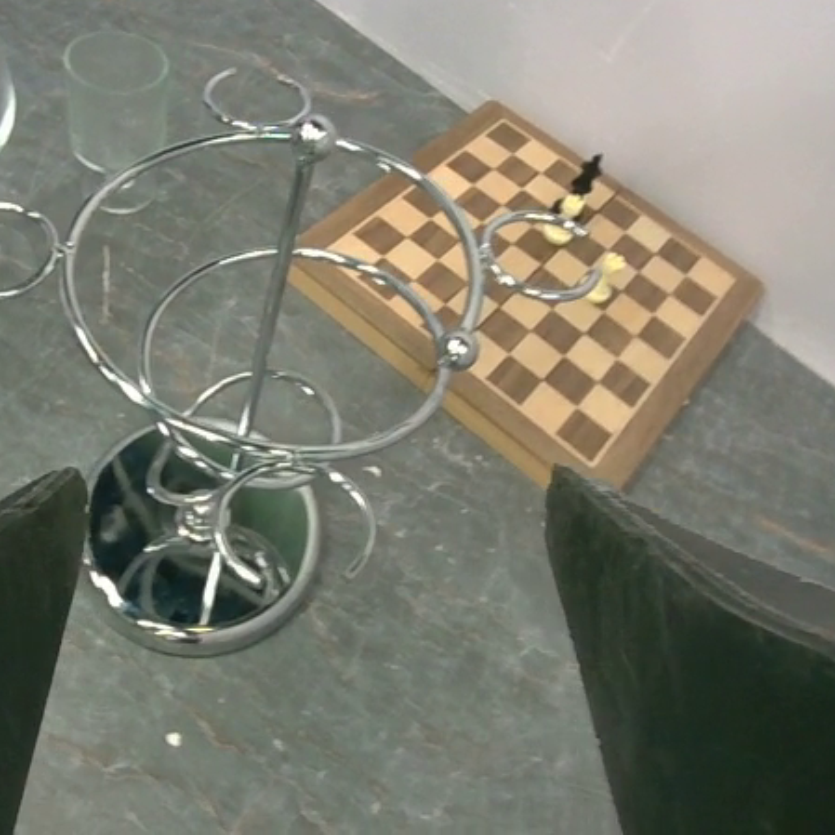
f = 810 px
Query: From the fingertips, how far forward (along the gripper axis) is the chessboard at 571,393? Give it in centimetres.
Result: about 27.2 cm
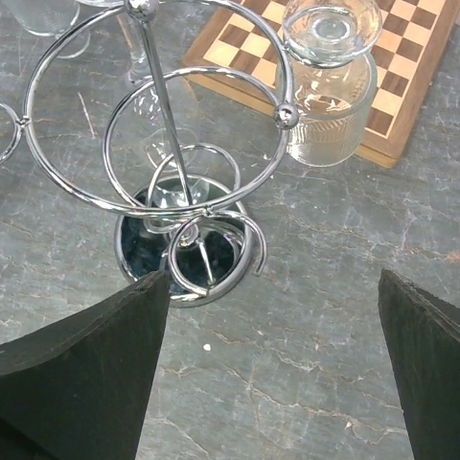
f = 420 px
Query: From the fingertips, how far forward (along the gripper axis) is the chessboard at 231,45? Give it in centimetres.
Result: about 42.0 cm
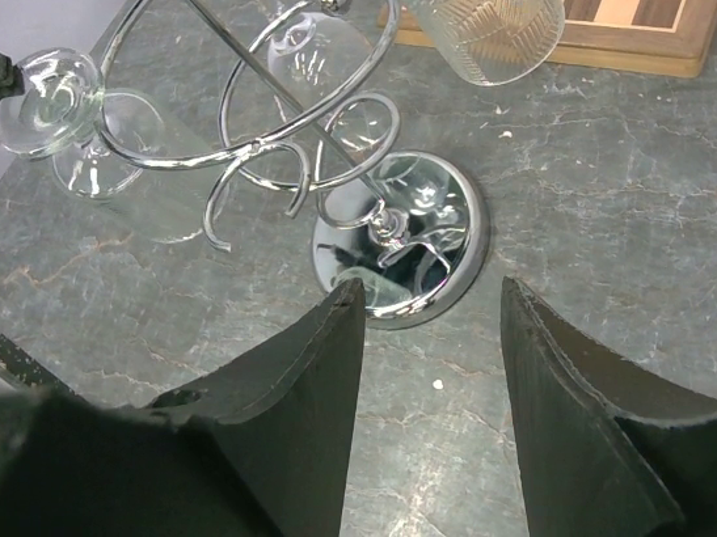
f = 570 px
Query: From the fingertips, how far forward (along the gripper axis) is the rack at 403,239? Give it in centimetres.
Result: about 18.4 cm
